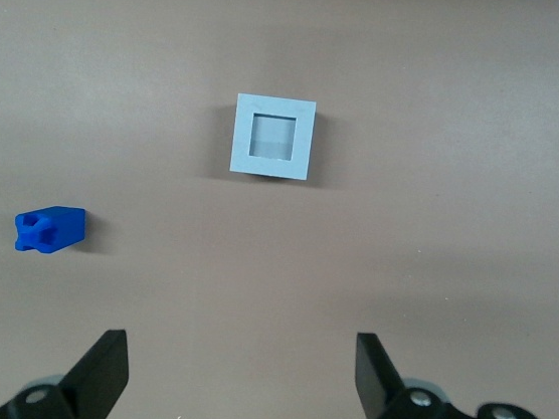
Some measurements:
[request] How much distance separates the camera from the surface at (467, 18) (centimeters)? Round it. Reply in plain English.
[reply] The surface at (467, 18) appears at a camera distance of 50 centimeters.
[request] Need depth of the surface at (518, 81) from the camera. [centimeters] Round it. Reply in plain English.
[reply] The camera is separated from the surface at (518, 81) by 51 centimeters.
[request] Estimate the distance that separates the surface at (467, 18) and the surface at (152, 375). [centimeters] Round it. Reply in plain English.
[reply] The Euclidean distance from the surface at (467, 18) to the surface at (152, 375) measures 67 centimeters.
